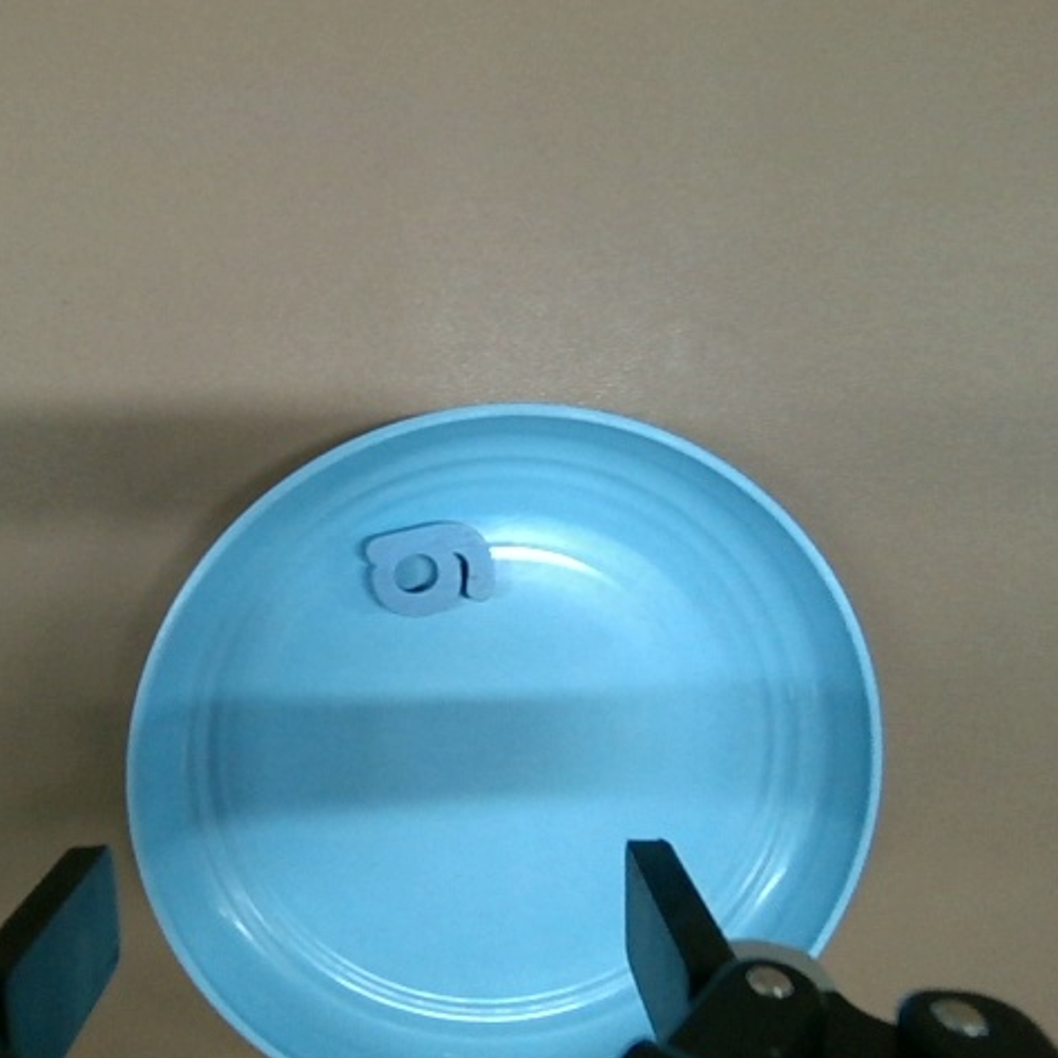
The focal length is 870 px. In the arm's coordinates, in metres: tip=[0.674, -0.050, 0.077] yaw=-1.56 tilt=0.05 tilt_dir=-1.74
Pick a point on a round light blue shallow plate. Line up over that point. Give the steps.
Round light blue shallow plate: at (387, 802)
Where the gripper would land: (374, 722)
Gap right in the picture ≈ 0.004 m
Gap up in the picture ≈ -0.023 m
Picture right, in the arm's axes = (cos(yaw), sin(yaw)) = (cos(-1.56), sin(-1.56)) = (0.011, -1.000)
Picture up, in the arm's axes = (-sin(yaw), cos(yaw)) = (1.000, 0.011)
Move = gap right × picture right + gap up × picture up = 0.004 × (0.011, -1.000) + (-0.023) × (1.000, 0.011) = (-0.023, -0.004) m
Goal = tip + move = (0.674, -0.050) + (-0.023, -0.004) = (0.651, -0.054) m
Distance to move = √((-0.023)² + (-0.004)²) = 0.023 m
Already lined up (within 0.02 m)? 0.023 ≥ 0.02, so no
